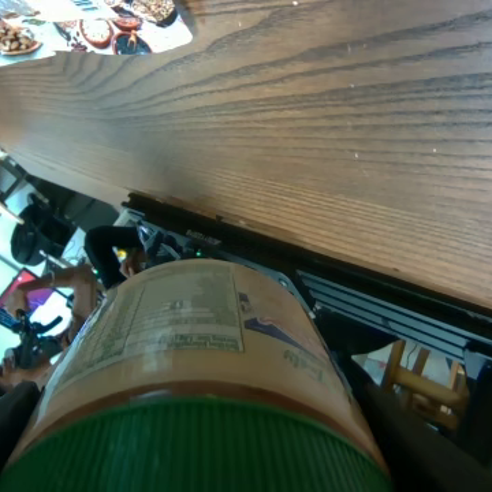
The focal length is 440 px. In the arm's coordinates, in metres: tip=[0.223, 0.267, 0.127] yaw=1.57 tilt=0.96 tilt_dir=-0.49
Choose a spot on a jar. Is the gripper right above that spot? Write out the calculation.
Jar: at (187, 340)
Where the gripper would land: (467, 9)
Error right in the image ≈ -0.009 m
Error up in the image ≈ 0.024 m, ignoring height (the point only appears below the landing spot because of the viewpoint)
Image right, in the arm's axes = (cos(yaw), sin(yaw)) = (cos(1.57), sin(1.57)) = (0.001, 1.000)
Image up, in the arm's axes = (-sin(yaw), cos(yaw)) = (-1.000, 0.001)
Move = error right × image right + error up × image up = -0.009 × (0.001, 1.000) + 0.024 × (-1.000, 0.001) = (-0.024, -0.009) m
New position = tip + move = (0.223, 0.267) + (-0.024, -0.009) = (0.199, 0.258) m
Length of the move = √((-0.024)² + (-0.009)²) = 0.026 m
Lined up (within 0.02 m)? 0.026 ≥ 0.02, so no
